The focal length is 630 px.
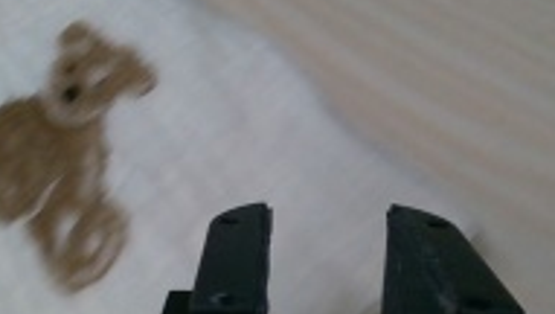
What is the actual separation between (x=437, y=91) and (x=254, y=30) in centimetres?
6.1

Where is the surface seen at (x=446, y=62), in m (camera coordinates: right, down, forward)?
(0.050, -0.028, 0.191)

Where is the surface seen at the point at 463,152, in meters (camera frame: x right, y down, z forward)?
(0.050, -0.001, 0.171)

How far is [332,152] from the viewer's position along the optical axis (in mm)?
173

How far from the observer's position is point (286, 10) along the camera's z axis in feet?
0.686

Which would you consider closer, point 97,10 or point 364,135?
point 364,135

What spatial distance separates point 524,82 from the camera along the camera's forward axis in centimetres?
18.5

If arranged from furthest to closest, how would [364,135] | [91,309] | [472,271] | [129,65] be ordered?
[129,65], [364,135], [91,309], [472,271]

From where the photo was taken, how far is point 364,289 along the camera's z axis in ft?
0.488

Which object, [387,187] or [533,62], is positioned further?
[533,62]

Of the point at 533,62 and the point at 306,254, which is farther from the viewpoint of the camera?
the point at 533,62

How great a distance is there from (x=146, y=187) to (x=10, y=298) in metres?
0.044

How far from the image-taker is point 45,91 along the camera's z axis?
194 millimetres

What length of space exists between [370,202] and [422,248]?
0.079 meters

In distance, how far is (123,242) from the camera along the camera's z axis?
160 millimetres

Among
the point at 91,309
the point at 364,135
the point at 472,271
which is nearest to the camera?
the point at 472,271

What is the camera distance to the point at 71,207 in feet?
0.549

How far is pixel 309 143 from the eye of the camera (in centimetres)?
17.6

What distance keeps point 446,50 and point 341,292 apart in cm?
8.6

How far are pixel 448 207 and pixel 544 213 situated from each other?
23mm

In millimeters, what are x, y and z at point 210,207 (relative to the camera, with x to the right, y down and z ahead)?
(-18, 13, 165)

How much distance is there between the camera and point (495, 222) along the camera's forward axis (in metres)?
0.158

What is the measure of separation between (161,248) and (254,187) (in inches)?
1.15
